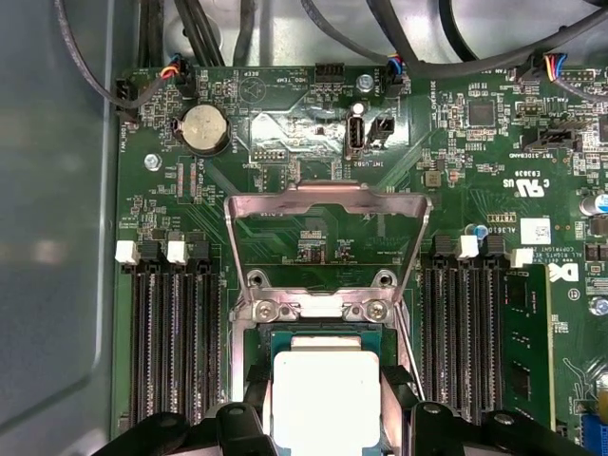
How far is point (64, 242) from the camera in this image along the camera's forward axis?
5.31 inches

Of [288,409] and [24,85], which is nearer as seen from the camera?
[24,85]

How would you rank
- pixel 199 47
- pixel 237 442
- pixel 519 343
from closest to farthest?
pixel 237 442 → pixel 519 343 → pixel 199 47

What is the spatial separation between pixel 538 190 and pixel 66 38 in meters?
0.196

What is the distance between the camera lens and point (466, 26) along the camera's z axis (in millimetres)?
183

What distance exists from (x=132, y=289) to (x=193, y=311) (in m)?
0.028

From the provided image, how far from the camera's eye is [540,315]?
133 millimetres

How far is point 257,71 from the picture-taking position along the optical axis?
16.9 centimetres

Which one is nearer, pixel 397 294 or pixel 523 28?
pixel 397 294

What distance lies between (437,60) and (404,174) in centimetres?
6.4

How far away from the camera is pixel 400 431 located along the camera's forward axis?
0.115 meters

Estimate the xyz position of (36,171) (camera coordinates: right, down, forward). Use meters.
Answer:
(-0.087, -0.020, 0.121)

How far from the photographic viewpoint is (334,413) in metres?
0.145

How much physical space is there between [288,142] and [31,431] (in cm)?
13.9

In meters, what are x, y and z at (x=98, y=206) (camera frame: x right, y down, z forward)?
(-0.087, -0.011, 0.157)

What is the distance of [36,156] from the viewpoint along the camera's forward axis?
121mm

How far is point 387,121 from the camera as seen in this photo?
0.158 meters

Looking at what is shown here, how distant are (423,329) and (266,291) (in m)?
0.069

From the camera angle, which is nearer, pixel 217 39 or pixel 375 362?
pixel 375 362

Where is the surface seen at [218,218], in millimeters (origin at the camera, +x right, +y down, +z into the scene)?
(-37, -6, 165)

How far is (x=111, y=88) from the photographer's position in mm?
163

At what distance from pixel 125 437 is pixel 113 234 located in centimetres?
9.8

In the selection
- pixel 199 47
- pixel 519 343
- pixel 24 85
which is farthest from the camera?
pixel 199 47
